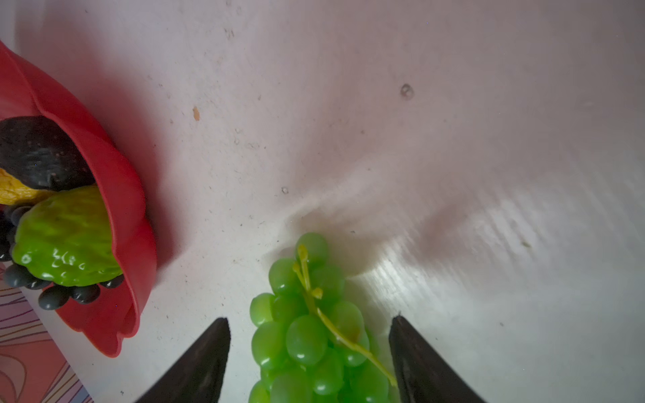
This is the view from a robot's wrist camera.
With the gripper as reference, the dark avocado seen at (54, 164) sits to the left.
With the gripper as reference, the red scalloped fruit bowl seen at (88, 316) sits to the left.
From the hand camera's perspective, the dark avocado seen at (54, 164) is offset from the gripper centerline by 38 mm up.
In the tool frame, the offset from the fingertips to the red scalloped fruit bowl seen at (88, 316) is 229 mm left, 119 mm down and 100 mm forward.
